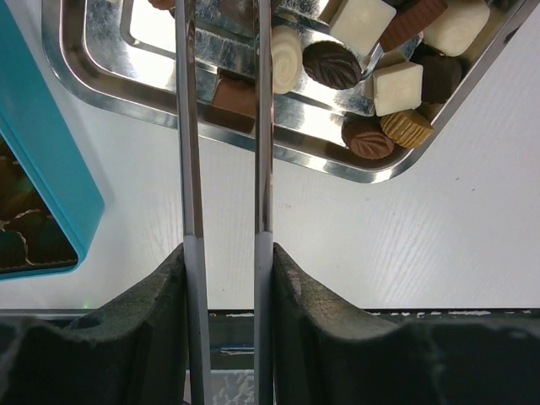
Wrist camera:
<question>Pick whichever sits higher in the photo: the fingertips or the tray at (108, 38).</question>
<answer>In the photo, the tray at (108, 38) appears higher than the fingertips.</answer>
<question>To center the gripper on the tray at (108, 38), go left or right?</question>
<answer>I'm going with left.</answer>
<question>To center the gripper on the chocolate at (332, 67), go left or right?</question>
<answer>I'm going with right.</answer>
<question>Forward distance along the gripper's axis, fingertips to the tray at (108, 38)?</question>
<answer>Close to 13.5 cm.</answer>
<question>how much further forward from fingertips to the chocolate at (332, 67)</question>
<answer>Estimated 11.9 cm.</answer>
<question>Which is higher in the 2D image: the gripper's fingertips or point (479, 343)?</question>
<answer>The gripper's fingertips are higher in the 2D image.</answer>
